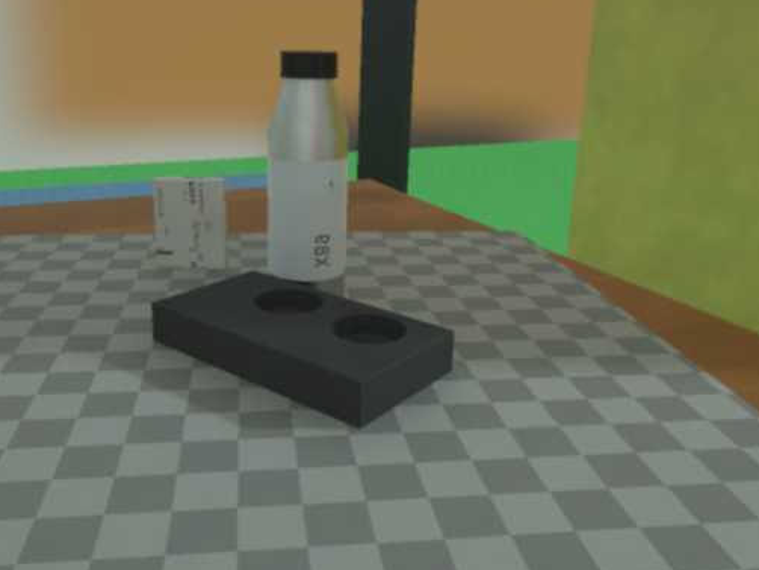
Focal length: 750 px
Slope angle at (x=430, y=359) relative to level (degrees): 90°
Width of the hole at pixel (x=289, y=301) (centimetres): 3.4 cm
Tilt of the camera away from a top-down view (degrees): 71°
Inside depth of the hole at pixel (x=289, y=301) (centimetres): 1.0 cm
